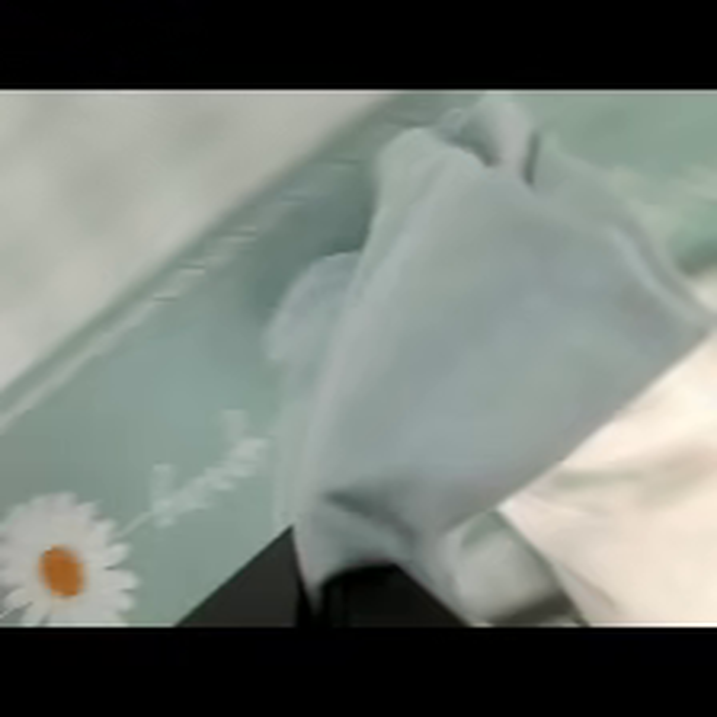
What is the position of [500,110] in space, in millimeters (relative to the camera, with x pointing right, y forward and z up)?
(101, 392, 154)

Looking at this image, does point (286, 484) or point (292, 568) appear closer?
point (292, 568)

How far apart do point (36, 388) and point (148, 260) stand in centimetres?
12.5

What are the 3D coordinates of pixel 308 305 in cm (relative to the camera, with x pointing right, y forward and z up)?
(-0.1, 44.2, 5.6)

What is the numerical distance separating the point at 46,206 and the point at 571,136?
1.066ft

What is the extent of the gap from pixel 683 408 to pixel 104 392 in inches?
13.84

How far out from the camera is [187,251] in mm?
460

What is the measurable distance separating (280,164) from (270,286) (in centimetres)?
7.2

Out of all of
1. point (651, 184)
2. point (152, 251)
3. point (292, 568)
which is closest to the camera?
point (292, 568)

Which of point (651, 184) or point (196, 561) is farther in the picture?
point (196, 561)

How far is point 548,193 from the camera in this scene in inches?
15.31

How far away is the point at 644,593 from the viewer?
0.416m

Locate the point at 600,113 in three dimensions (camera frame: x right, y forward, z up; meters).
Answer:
(0.148, 0.378, 0.147)

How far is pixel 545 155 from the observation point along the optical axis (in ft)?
1.277

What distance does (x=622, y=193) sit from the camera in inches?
14.98

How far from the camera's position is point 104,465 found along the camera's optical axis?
506 mm

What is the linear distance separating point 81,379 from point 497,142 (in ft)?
0.993

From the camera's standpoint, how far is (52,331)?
19.58 inches

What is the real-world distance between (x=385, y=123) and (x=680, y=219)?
163 mm

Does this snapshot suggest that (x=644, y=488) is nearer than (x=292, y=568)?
No

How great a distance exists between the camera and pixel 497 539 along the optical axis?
1.421ft

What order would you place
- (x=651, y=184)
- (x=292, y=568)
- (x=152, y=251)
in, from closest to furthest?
(x=292, y=568), (x=651, y=184), (x=152, y=251)

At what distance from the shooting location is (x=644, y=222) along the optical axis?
0.380 metres
